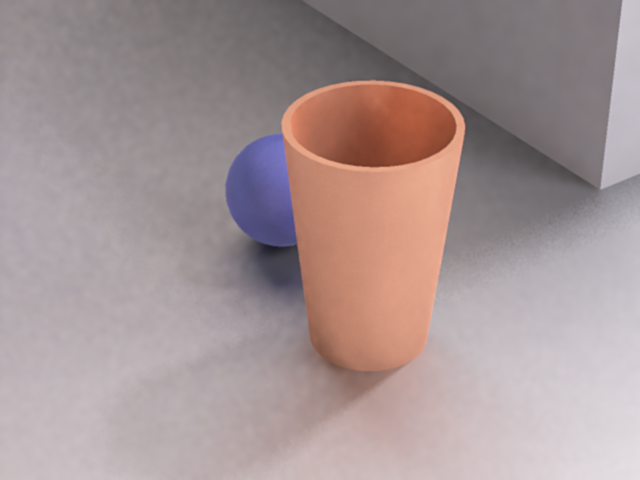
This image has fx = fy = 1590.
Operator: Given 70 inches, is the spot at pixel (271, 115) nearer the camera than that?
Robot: Yes
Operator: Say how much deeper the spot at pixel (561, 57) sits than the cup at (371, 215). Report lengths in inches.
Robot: 5.9 inches
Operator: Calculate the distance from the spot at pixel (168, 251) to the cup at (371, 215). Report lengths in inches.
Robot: 5.6 inches
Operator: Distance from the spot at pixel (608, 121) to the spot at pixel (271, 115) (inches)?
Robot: 6.6 inches
